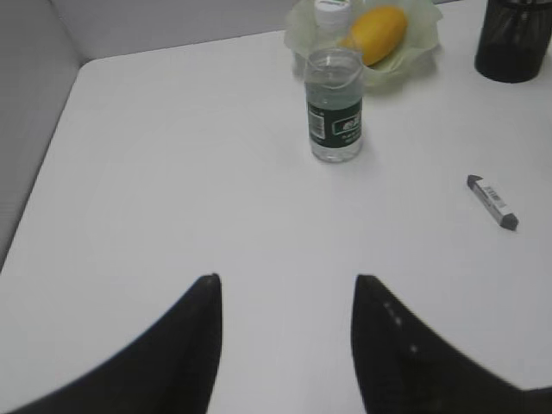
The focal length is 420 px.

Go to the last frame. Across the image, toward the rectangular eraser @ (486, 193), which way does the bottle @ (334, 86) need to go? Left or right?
right
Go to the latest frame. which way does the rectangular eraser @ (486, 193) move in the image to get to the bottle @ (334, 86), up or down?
up
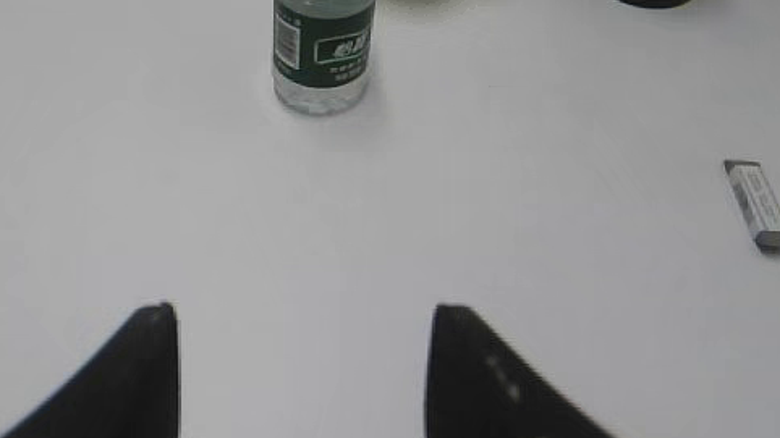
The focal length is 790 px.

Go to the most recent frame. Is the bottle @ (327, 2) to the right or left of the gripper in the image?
right
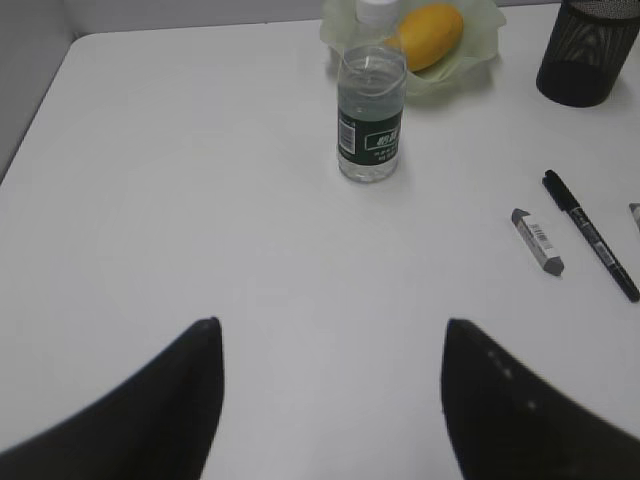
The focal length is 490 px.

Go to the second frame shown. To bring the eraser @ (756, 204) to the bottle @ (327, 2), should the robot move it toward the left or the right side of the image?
left
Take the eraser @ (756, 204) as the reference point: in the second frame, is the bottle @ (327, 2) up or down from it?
up
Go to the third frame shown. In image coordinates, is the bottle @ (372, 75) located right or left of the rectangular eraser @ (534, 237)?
left
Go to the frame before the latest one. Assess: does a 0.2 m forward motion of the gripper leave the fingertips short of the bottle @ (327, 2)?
Yes.
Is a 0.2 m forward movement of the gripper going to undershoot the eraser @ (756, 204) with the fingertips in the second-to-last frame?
Yes.
